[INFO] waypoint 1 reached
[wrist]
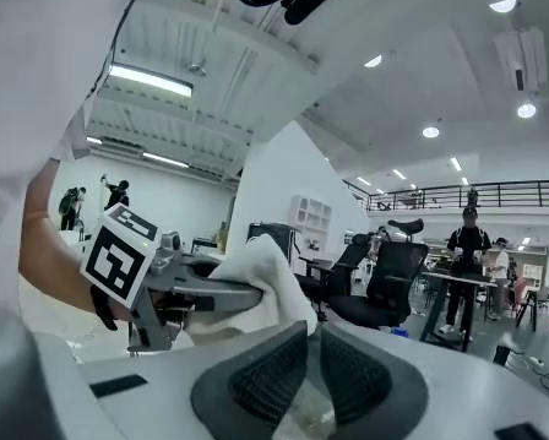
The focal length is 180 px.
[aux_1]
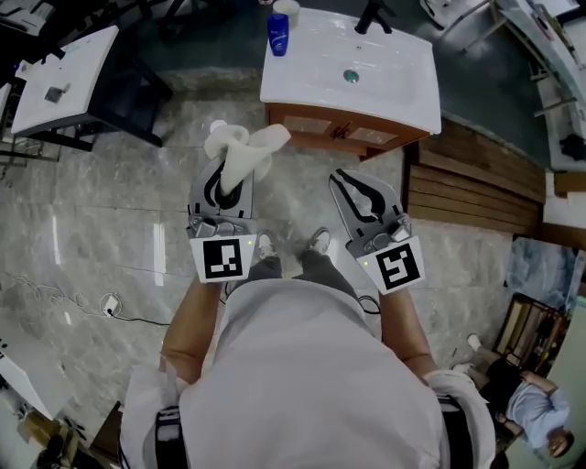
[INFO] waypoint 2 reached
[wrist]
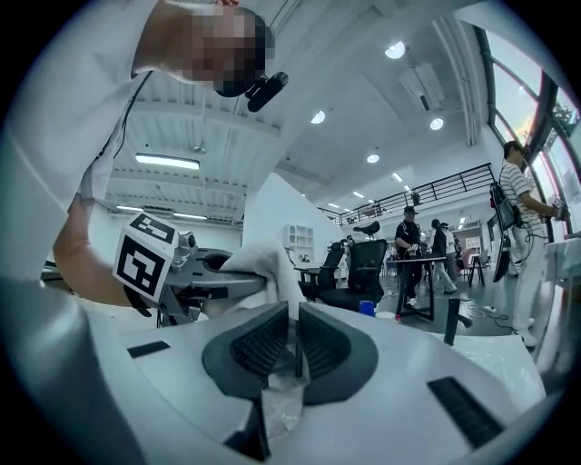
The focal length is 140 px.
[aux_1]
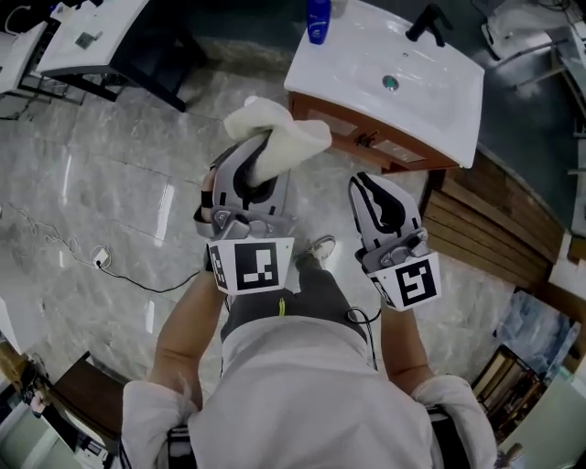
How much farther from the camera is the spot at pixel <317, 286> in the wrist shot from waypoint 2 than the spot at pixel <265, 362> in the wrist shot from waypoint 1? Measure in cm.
160.2 centimeters.

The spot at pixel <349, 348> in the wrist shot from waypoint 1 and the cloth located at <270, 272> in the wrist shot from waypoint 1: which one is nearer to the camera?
The spot at pixel <349, 348> in the wrist shot from waypoint 1.

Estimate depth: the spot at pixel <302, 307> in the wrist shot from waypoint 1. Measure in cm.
19.0 centimeters.

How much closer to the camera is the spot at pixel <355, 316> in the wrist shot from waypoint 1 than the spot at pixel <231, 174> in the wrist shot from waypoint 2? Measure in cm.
173.3 centimeters.

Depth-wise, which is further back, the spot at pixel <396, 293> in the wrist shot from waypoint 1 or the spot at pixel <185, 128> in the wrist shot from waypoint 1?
The spot at pixel <185, 128> in the wrist shot from waypoint 1.

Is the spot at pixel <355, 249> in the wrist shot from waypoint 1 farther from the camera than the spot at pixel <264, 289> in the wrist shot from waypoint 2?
Yep.

